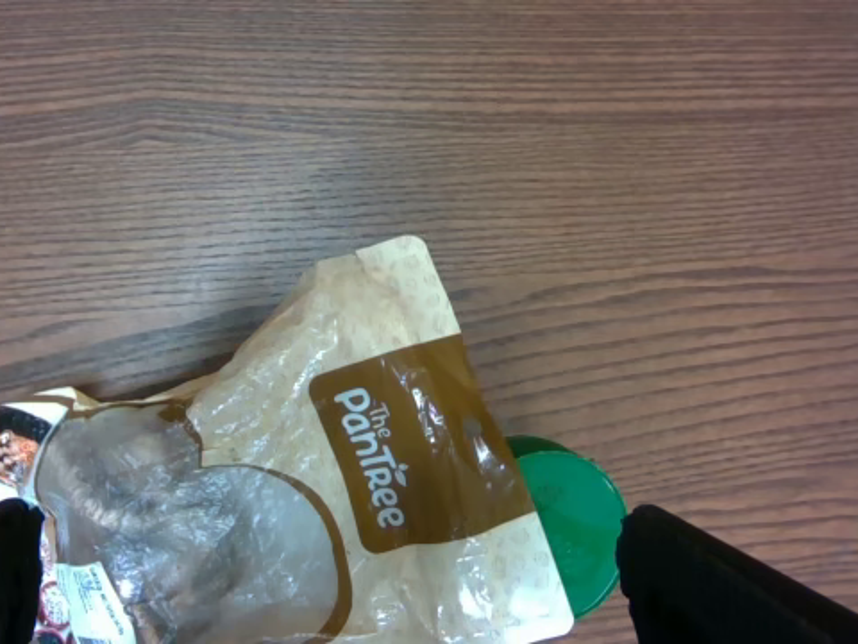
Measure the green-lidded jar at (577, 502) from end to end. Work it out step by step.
Actual span ≈ 5.8 cm
Endpoints: (554, 442), (611, 591)
Apparent span = √((611 − 554)² + (591 − 442)²) = 160 px
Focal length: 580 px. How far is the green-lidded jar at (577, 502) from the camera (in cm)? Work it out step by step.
Distance = focal length × actual span ÷ apparent span = 580 × 5.8 ÷ 160 = 21.0 cm
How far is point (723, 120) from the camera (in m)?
0.304
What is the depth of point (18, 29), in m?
0.262
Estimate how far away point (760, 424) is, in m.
0.308
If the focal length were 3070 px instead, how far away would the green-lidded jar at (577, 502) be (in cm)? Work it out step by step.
Distance = focal length × actual span ÷ apparent span = 3070 × 5.8 ÷ 160 = 111.3 cm
